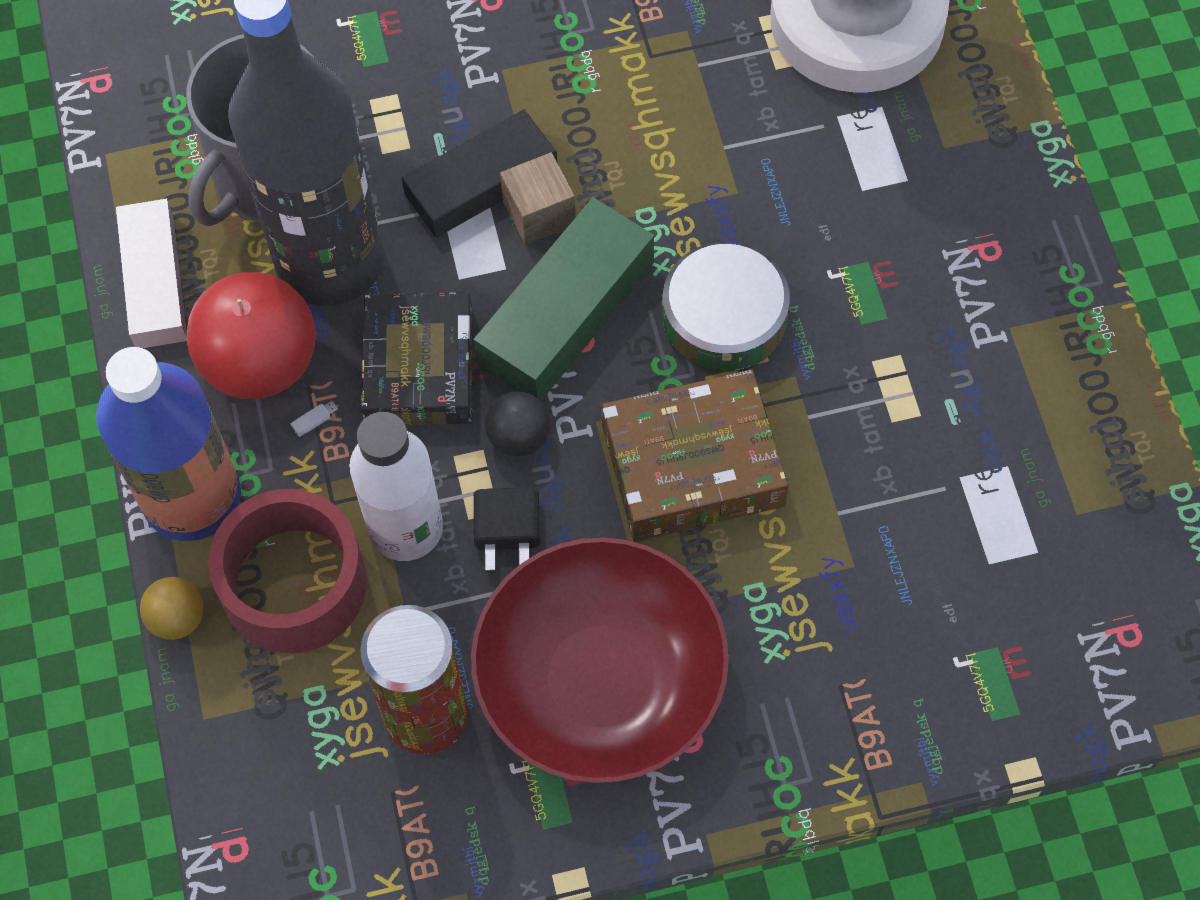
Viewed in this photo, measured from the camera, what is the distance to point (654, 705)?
1379mm

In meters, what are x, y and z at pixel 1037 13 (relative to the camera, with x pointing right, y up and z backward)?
(0.466, 0.465, -2.335)

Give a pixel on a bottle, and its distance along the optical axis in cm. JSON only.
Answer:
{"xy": [303, 162], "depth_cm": 133.8}

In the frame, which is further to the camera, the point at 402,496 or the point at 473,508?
the point at 473,508

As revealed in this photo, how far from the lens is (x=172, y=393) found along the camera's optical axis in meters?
1.31

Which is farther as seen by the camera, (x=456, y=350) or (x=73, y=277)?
(x=73, y=277)

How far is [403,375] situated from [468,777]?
272 mm

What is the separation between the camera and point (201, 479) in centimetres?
136.7

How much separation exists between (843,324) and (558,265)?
0.652 ft

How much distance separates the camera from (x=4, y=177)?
227.3 centimetres

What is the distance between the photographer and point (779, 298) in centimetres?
146.2

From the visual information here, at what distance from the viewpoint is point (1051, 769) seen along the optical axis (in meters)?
1.36

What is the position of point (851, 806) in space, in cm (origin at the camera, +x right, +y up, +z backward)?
(15.5, -22.0, -135.4)

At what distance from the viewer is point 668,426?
1.42 metres

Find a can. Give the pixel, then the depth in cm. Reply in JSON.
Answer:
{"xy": [415, 678], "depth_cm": 125.3}

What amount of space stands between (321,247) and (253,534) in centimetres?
19.2

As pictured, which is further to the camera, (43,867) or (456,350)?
(43,867)

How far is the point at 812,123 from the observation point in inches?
61.38

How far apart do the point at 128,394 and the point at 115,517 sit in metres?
0.86
